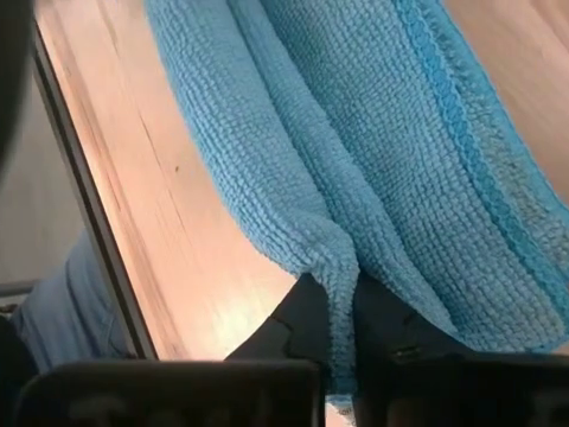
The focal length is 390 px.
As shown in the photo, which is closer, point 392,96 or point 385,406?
point 385,406

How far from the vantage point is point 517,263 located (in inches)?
3.89

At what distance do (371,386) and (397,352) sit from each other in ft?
0.04

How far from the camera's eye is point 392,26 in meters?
0.12

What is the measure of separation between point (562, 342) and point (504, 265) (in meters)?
0.02

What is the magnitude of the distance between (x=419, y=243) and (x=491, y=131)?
36 millimetres

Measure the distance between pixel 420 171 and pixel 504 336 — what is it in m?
0.05

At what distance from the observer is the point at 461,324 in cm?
10.4

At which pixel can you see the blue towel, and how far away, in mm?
[383, 155], 119 mm

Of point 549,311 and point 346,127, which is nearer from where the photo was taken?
point 549,311

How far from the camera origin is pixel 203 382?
1.37 inches

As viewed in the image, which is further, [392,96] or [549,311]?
[392,96]

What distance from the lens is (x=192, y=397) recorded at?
35 mm

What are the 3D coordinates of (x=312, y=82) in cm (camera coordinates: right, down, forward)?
(1.0, -4.5, 13.1)

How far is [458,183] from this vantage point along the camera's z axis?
106mm

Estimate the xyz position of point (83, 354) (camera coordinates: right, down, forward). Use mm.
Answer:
(-180, 126, 344)

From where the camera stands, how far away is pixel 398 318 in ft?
0.24

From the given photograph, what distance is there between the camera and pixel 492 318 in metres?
0.10
